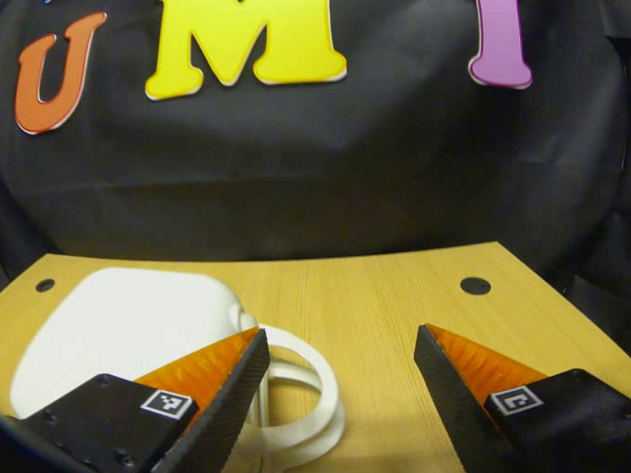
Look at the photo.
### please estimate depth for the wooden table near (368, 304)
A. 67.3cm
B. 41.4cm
B.

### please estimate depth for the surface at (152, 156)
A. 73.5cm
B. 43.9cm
B.

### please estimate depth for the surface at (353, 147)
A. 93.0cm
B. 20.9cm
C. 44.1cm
C.

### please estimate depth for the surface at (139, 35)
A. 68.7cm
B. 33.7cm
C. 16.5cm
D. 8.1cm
B.

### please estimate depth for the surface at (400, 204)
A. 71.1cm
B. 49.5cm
B.

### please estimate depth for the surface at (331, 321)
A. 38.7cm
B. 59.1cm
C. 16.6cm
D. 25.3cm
A.

